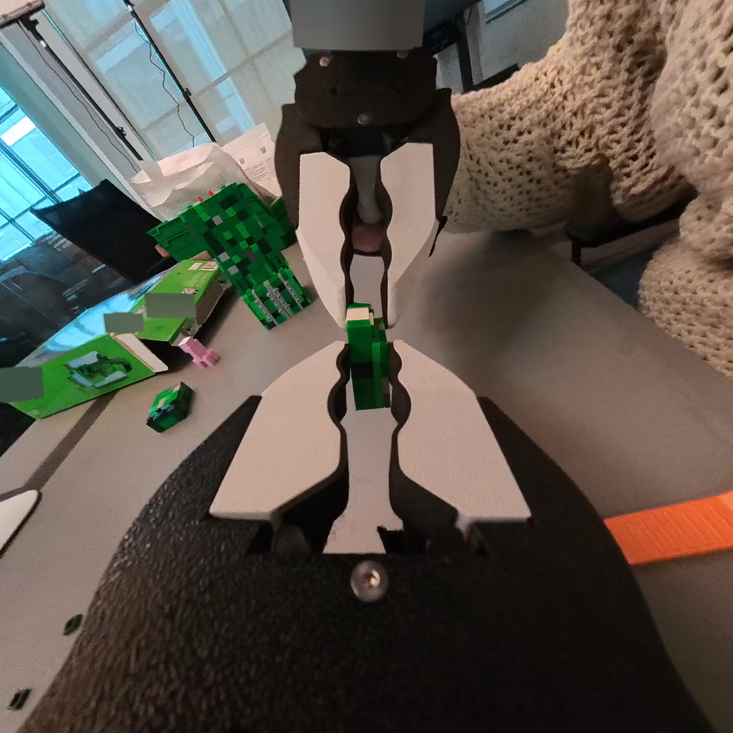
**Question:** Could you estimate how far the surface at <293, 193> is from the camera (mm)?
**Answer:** 153 mm

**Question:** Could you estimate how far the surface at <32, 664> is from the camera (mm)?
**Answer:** 187 mm

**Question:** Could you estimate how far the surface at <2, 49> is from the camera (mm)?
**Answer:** 2710 mm

